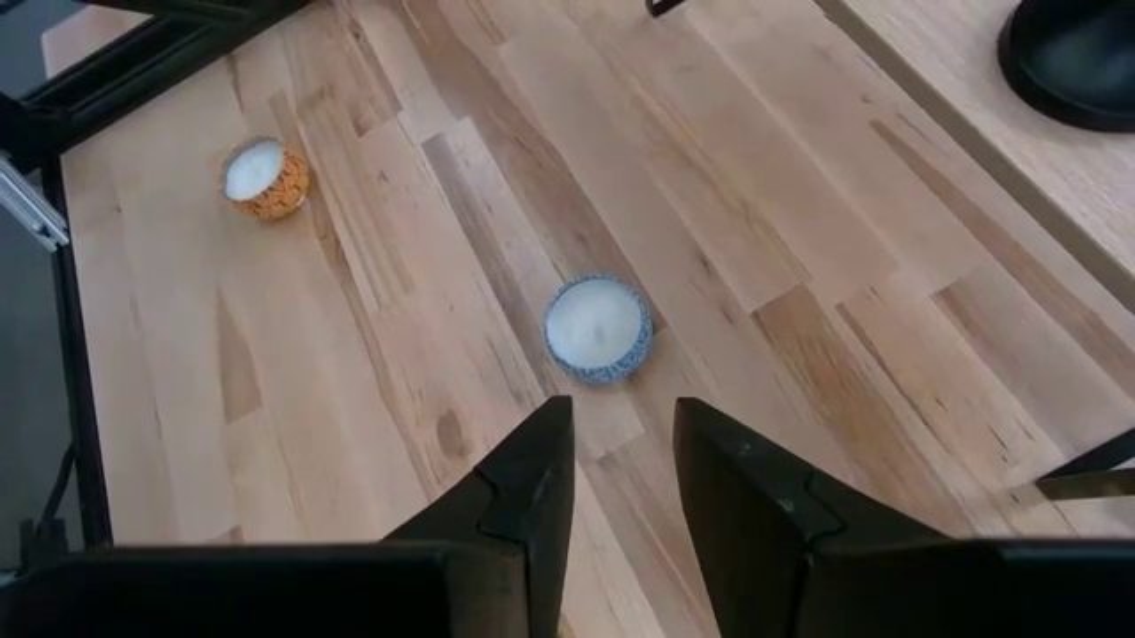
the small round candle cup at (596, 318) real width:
6.4 centimetres
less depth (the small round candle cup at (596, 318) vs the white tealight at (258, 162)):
the small round candle cup
